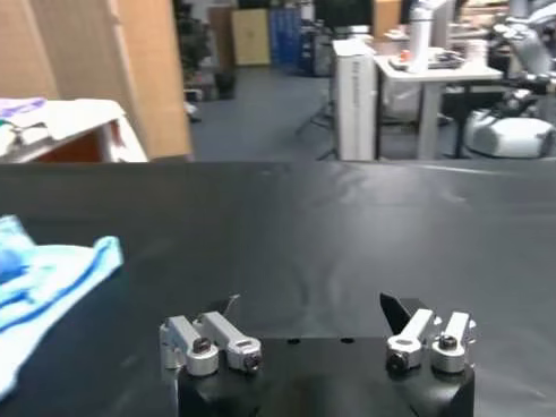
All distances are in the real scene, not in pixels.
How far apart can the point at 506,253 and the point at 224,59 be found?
795.2cm

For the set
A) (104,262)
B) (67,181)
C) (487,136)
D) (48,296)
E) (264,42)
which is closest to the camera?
(48,296)

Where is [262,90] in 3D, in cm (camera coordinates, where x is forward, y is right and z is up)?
(541.4, -22.1, 170.3)

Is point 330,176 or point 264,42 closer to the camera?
point 330,176

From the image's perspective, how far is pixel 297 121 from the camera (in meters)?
3.863

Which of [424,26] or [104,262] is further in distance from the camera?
[424,26]

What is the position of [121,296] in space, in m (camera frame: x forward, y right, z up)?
(0.363, -0.150, -0.085)

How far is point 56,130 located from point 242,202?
2.529 ft

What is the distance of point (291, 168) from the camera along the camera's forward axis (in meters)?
0.603

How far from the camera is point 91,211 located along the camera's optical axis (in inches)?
20.84

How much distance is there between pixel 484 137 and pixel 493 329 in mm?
2605

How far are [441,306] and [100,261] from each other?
342 mm

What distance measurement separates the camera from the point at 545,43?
2295 millimetres

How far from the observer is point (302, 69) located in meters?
6.616

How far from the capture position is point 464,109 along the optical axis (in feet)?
6.870

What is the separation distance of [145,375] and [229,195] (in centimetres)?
29.7

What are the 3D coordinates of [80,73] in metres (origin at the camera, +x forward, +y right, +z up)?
(2.216, -1.143, 0.785)

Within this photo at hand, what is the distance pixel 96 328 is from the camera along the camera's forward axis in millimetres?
327

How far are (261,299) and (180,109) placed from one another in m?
2.593

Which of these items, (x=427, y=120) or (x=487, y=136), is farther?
(x=487, y=136)

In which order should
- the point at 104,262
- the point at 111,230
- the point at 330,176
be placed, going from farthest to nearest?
the point at 330,176 → the point at 111,230 → the point at 104,262

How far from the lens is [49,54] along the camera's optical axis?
2212 mm

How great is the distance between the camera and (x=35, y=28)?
2149 mm
